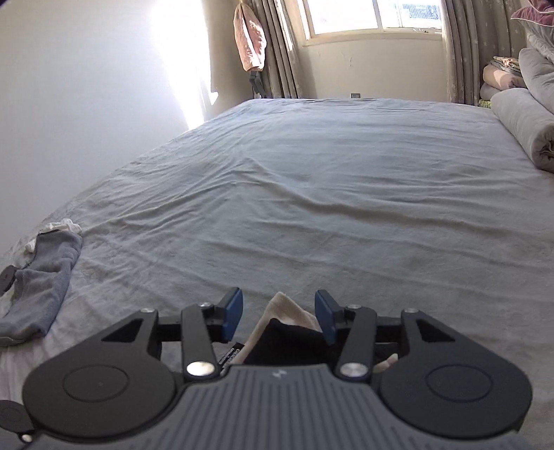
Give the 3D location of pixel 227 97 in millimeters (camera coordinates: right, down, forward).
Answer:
(-465, -1198, 2203)

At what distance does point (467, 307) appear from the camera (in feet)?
0.646

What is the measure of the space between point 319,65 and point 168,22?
56.09 inches

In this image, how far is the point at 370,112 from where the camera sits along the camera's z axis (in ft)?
2.956

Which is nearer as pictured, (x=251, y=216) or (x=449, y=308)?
(x=449, y=308)

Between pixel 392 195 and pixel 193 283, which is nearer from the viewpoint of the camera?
pixel 193 283

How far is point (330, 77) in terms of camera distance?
2.143m

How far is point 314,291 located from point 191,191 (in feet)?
1.253

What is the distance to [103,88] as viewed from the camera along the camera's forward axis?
1.251 meters

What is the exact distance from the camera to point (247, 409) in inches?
1.70

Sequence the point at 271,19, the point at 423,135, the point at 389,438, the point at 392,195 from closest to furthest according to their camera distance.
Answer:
1. the point at 389,438
2. the point at 392,195
3. the point at 423,135
4. the point at 271,19

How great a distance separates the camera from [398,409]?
4.0cm

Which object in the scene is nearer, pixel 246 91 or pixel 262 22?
pixel 262 22

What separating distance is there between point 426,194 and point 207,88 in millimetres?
2171

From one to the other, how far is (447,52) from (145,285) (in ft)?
7.786

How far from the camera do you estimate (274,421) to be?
40mm

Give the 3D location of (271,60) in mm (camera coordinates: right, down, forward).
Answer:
(-57, -1553, 2111)

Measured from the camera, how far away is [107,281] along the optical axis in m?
0.335

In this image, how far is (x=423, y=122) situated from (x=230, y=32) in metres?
2.170

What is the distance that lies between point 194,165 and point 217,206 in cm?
31.0

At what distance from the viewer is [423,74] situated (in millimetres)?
1705

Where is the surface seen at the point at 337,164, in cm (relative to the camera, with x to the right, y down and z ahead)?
(12.6, -12.7, 52.5)

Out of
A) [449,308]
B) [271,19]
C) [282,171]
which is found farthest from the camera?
[271,19]
